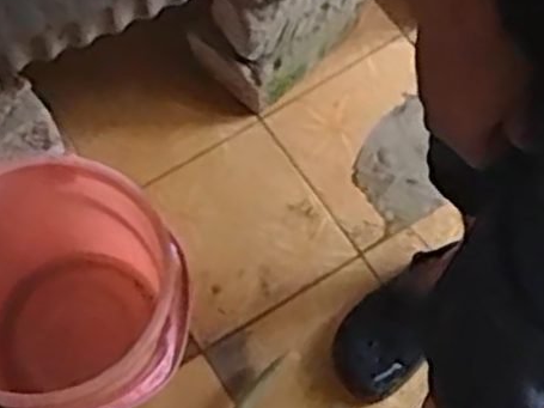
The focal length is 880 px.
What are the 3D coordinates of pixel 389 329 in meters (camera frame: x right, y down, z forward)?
(0.142, 0.154, 1.083)

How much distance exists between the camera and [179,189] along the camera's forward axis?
1.192 metres

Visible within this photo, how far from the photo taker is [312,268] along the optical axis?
1168 millimetres

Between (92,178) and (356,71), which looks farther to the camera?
(356,71)

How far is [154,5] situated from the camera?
0.900m

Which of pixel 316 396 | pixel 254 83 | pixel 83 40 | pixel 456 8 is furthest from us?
pixel 254 83

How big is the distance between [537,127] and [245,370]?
622 mm

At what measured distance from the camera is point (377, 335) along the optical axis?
1.083 metres

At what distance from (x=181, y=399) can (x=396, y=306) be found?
0.953ft

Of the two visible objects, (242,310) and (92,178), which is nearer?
(92,178)

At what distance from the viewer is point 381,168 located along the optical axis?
3.984ft

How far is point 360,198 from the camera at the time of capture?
1.201 metres

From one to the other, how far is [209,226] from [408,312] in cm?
28.4

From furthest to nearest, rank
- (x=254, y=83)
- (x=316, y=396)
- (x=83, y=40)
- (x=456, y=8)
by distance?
(x=254, y=83), (x=316, y=396), (x=83, y=40), (x=456, y=8)

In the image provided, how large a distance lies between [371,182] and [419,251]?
4.67 inches

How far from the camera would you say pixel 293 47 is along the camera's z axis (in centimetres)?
119.3

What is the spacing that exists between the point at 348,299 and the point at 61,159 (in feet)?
1.344

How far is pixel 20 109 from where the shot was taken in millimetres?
943

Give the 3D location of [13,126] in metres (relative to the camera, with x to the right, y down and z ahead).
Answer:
(-0.281, -0.084, 0.944)

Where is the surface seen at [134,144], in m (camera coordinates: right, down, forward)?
(-0.198, -0.086, 1.257)

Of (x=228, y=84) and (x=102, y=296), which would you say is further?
(x=228, y=84)

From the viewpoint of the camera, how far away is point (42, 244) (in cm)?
110.1

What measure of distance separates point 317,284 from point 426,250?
0.148 meters
